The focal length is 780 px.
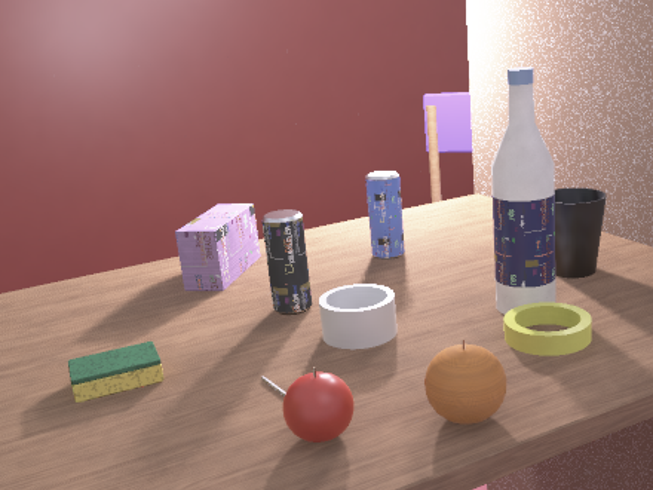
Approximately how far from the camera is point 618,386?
773 mm

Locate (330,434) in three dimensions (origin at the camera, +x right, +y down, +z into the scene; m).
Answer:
(0.004, 0.173, 0.716)

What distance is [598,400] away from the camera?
75.2 cm

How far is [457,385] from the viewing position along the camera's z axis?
0.704 meters

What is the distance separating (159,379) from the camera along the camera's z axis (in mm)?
896

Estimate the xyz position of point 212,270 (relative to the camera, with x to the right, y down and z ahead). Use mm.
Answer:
(-166, 38, 1167)

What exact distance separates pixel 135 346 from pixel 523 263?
47.2cm

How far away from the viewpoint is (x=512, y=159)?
0.915 meters

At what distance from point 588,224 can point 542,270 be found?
0.145m

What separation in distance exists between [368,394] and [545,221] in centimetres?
30.8

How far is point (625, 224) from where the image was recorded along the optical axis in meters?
1.210

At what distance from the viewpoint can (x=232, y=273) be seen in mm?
1204

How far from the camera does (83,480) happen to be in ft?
2.370

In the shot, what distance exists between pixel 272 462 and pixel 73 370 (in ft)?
0.965

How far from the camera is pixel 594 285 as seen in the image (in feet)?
3.411

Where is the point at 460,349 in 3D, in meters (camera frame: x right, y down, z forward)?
(0.127, 0.099, 0.729)
